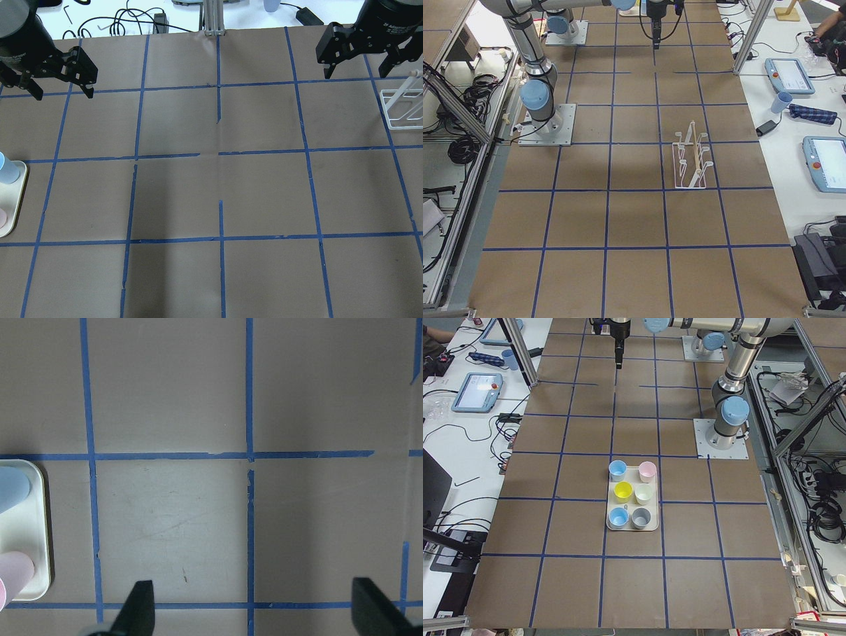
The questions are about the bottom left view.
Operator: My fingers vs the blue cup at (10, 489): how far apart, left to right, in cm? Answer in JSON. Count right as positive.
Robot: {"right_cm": -30.9}
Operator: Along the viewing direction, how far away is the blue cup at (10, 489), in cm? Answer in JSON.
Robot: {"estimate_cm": 44.3}
